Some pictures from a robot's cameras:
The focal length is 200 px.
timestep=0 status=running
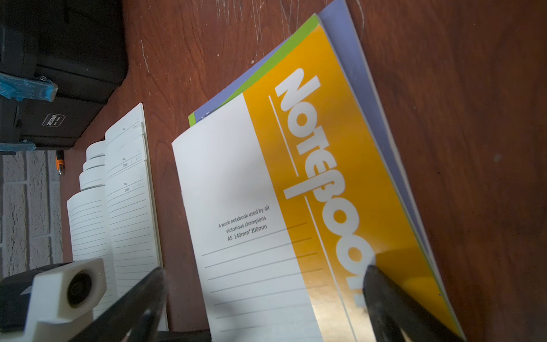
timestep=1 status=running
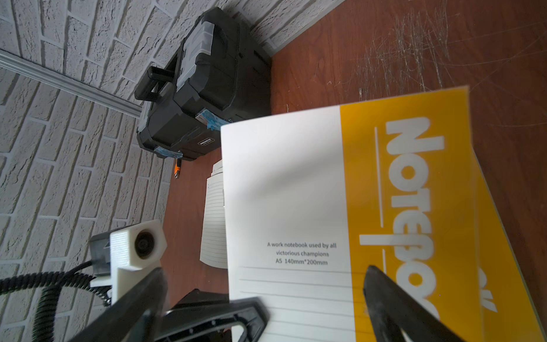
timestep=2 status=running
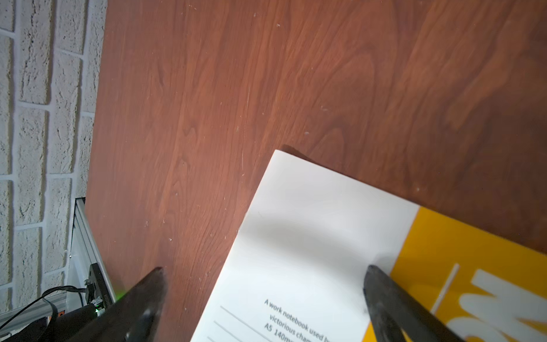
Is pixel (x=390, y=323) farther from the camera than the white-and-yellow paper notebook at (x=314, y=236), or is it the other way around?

The white-and-yellow paper notebook at (x=314, y=236)

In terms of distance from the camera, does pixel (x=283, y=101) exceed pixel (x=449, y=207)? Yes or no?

Yes

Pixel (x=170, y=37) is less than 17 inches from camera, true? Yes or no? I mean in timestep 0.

Yes

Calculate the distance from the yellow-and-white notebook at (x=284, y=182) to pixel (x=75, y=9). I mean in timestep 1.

26.5 inches

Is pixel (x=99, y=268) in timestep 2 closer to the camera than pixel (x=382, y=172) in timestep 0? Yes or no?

No

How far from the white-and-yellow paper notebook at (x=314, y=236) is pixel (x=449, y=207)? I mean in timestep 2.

2.4 inches

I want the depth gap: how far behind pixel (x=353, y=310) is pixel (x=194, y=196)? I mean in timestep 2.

3.2 inches

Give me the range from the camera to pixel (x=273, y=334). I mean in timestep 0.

5.2 inches

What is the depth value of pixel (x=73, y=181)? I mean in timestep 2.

18.2 inches

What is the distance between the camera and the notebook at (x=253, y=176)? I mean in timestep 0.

5.5 inches

